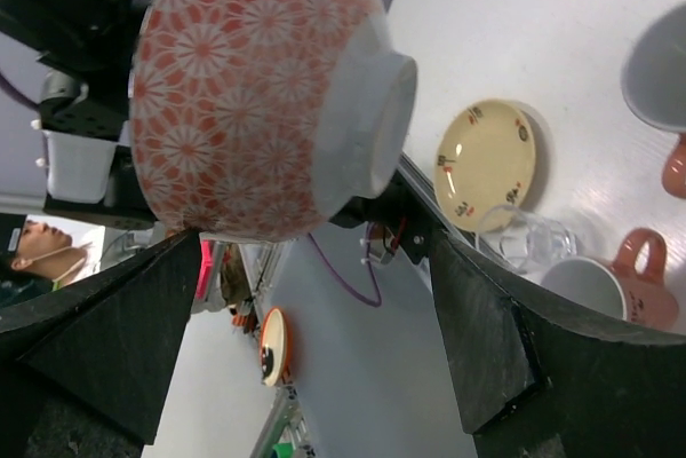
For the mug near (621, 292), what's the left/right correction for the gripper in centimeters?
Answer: 19.3 right
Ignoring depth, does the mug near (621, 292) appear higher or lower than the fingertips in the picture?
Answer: lower
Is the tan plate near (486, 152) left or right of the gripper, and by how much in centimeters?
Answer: 18.5 right
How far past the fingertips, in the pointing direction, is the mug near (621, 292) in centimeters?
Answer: 4.9
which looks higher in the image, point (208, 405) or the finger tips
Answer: the finger tips
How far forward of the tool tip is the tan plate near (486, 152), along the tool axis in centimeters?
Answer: 27.8
